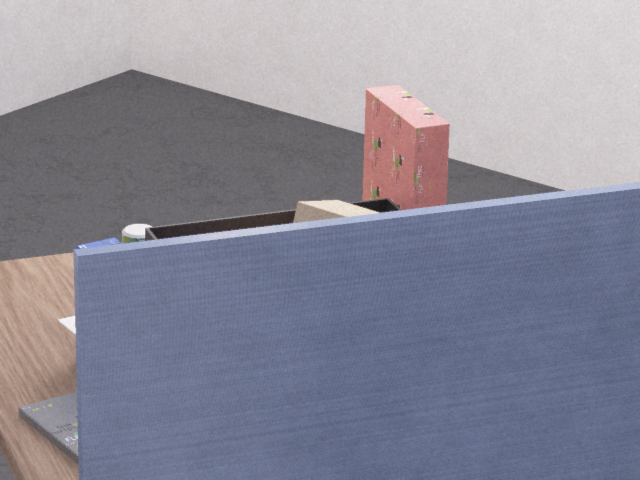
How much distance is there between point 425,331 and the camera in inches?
109.41

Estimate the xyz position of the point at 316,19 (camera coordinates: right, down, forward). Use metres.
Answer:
(-0.010, -0.621, 6.448)

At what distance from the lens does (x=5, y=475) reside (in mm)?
4575

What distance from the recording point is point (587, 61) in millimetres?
5924

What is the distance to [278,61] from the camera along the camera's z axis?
658.3 cm

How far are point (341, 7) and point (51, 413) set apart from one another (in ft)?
10.813

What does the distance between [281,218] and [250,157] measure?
8.983ft

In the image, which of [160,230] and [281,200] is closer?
[160,230]

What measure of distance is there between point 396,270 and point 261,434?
10.08 inches

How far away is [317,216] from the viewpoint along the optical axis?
336.3cm

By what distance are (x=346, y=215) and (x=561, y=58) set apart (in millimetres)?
2723

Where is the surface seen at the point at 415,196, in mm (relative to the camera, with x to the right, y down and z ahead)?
(148, -67, 3549)

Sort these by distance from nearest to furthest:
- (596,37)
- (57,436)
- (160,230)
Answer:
(57,436) → (160,230) → (596,37)

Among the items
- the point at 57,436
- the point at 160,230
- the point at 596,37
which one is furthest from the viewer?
the point at 596,37

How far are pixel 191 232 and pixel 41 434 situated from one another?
45.0 centimetres

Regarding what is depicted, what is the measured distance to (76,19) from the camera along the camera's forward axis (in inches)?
263.95

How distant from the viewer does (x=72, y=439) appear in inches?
124.65

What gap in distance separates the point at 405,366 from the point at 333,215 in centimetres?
60.1

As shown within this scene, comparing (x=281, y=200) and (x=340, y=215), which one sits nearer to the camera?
(x=340, y=215)

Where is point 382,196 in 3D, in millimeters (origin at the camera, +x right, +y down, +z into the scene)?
(100, -70, 3665)

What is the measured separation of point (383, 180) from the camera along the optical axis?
365.3 cm

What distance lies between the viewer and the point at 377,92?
365.6 centimetres

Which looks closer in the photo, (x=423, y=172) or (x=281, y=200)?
(x=423, y=172)
